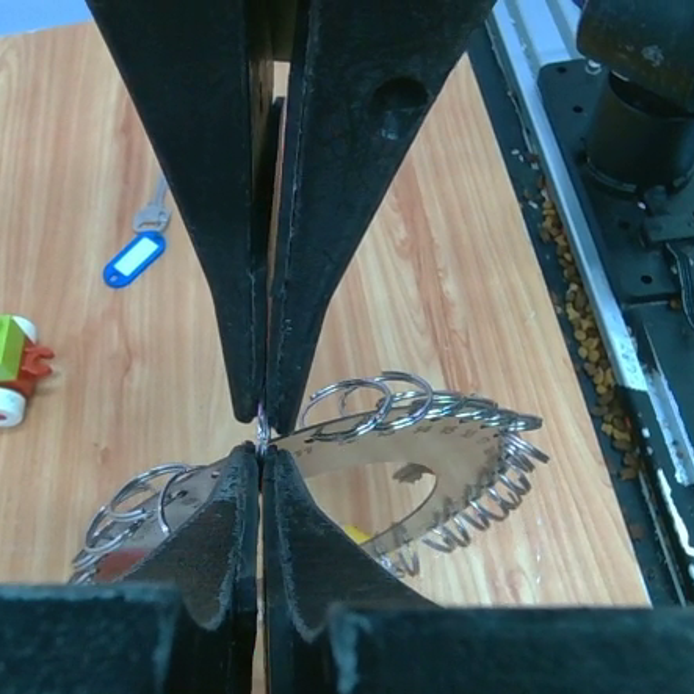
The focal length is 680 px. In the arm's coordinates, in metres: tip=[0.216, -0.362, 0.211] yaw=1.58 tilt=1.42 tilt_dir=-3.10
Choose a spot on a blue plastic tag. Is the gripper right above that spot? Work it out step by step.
Blue plastic tag: pixel (138, 254)
Going straight down, the gripper lands at: (339, 629)
Gap right in the image ≈ -0.119 m
Gap up in the image ≈ 0.233 m
Image right, in the arm's axes = (cos(yaw), sin(yaw)) = (cos(1.58), sin(1.58)) = (-0.009, 1.000)
Image up, in the arm's axes = (-sin(yaw), cos(yaw)) = (-1.000, -0.009)
Move = gap right · image right + gap up · image up = -0.119 · (-0.009, 1.000) + 0.233 · (-1.000, -0.009) = (-0.232, -0.121) m
New position = tip + move = (0.216, -0.362) + (-0.232, -0.121) = (-0.016, -0.483) m
Distance to move = √((-0.232)² + (-0.121)²) = 0.262 m
Lined up (within 0.02 m)? 0.262 ≥ 0.02, so no
